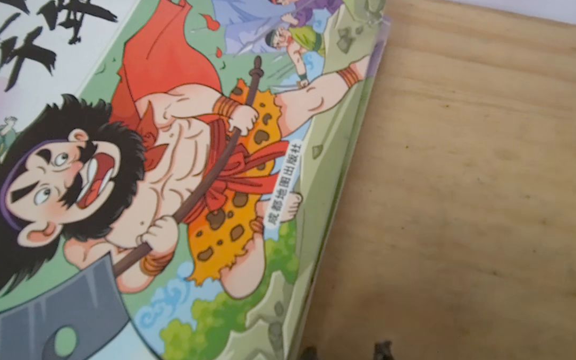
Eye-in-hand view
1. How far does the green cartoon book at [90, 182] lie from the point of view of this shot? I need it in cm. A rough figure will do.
12 centimeters.
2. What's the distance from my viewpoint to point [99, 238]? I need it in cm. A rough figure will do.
11 centimeters.
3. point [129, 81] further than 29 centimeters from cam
No.
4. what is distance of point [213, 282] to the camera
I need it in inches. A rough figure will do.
4 inches.
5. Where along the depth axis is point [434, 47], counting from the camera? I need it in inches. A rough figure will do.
6 inches.
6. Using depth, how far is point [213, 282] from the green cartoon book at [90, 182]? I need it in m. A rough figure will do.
0.05 meters.
